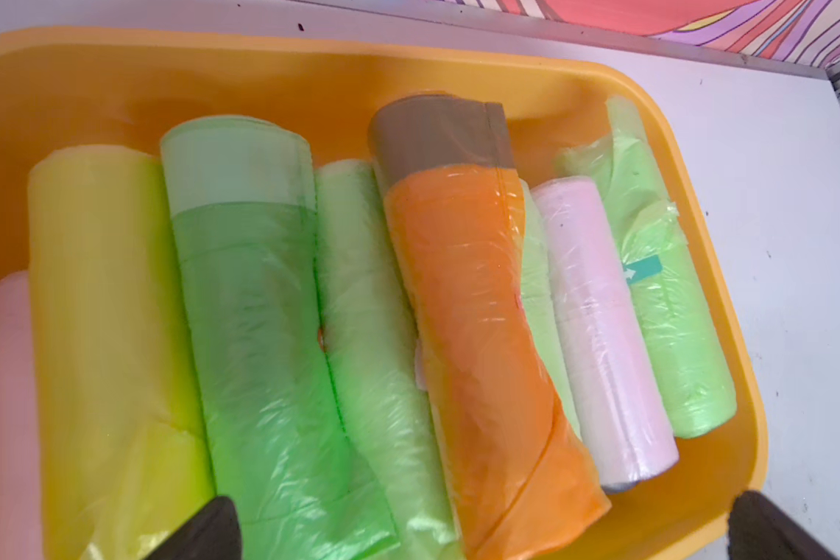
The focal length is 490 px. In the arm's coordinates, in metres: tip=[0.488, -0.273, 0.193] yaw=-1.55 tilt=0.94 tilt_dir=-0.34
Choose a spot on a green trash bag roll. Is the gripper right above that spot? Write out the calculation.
Green trash bag roll: at (297, 482)
Going straight down, the gripper lands at: (374, 500)
Gap right in the image ≈ -0.025 m
Gap up in the image ≈ 0.006 m
Image right, in the arm's axes = (cos(yaw), sin(yaw)) = (cos(-1.55), sin(-1.55)) = (0.021, -1.000)
Image up, in the arm's axes = (-sin(yaw), cos(yaw)) = (1.000, 0.021)
Move = gap right × image right + gap up × image up = -0.025 × (0.021, -1.000) + 0.006 × (1.000, 0.021) = (0.005, 0.025) m
Goal = tip + move = (0.488, -0.273) + (0.005, 0.025) = (0.493, -0.248) m
Distance to move = √(0.005² + 0.025²) = 0.025 m
Lined up (within 0.02 m)? 0.025 ≥ 0.02, so no
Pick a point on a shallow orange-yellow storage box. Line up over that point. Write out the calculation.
Shallow orange-yellow storage box: at (32, 92)
Going straight down, the gripper lands at: (374, 500)
Gap right in the image ≈ -0.135 m
Gap up in the image ≈ 0.135 m
Image right, in the arm's axes = (cos(yaw), sin(yaw)) = (cos(-1.55), sin(-1.55)) = (0.021, -1.000)
Image up, in the arm's axes = (-sin(yaw), cos(yaw)) = (1.000, 0.021)
Move = gap right × image right + gap up × image up = -0.135 × (0.021, -1.000) + 0.135 × (1.000, 0.021) = (0.132, 0.138) m
Goal = tip + move = (0.488, -0.273) + (0.132, 0.138) = (0.620, -0.135) m
Distance to move = √(0.132² + 0.138²) = 0.191 m
Lined up before the move (within 0.02 m)? 0.191 ≥ 0.02, so no
